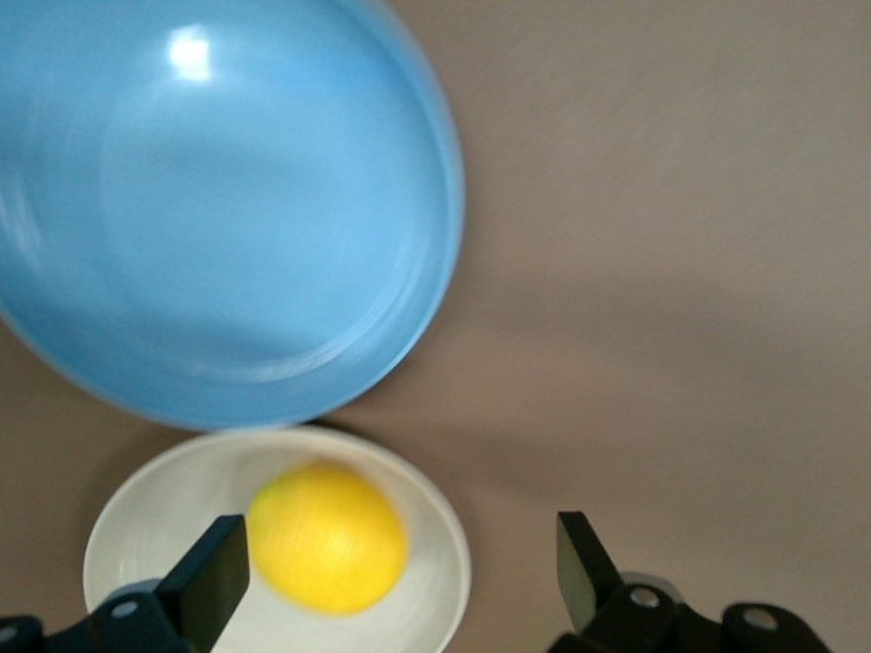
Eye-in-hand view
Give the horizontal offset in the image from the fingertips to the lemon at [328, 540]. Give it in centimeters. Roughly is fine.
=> Left: 4 cm
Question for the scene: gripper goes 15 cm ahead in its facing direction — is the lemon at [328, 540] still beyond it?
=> No
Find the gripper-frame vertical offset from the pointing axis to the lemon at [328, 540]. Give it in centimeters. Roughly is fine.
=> Down: 4 cm
